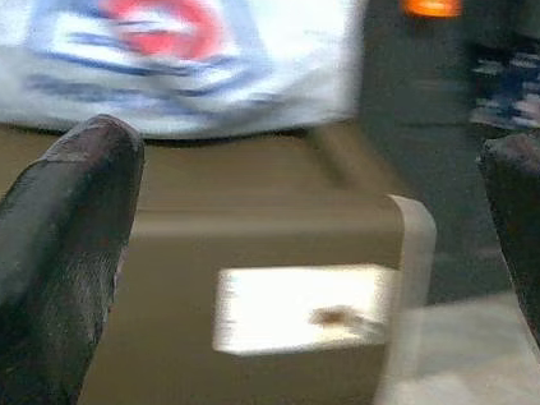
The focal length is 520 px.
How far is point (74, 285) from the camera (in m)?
0.07
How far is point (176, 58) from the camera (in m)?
0.35
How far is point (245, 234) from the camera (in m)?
0.30
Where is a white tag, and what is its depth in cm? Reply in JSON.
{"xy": [330, 307], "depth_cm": 32.0}
